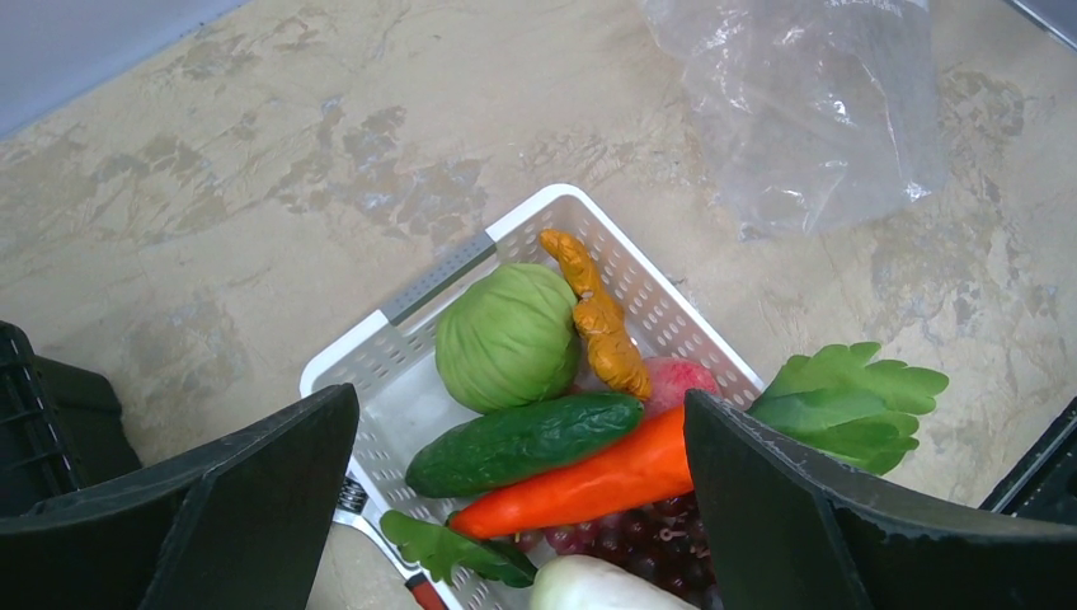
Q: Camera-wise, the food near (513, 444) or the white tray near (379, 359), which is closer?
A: the food
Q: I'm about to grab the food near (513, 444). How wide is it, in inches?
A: 1.4 inches
